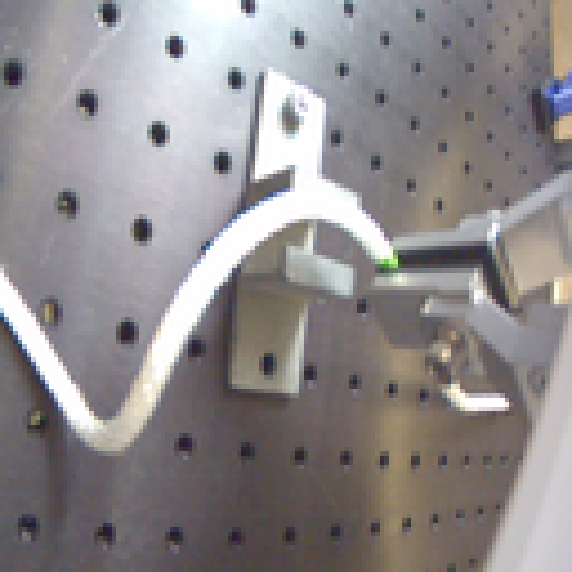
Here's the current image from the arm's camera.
Query: Camera distance of the spot at pixel [408, 140]? I need it in inches.
Result: Approximately 8.8 in.
Query: Quick one: the spot at pixel [256, 69] or the spot at pixel [399, 332], which is farther out from the camera?
Result: That would be the spot at pixel [256, 69].
Query: What's the z-distance of the spot at pixel [364, 113] from the camera? I need it in inches.
Result: Looks like 8.1 in.
Query: I need the actual distance from the spot at pixel [399, 332] to the spot at pixel [364, 113], not the on-screen one. I need it in inches.
Result: I get 3.9 in.
Query: what is distance of the spot at pixel [113, 323] to the camera
I need it in inches.
Result: Roughly 5.4 in.
Query: Compute the depth of the spot at pixel [73, 158] in camera coordinates. I need it in inches.
Result: The camera is 5.1 in from the spot at pixel [73, 158].
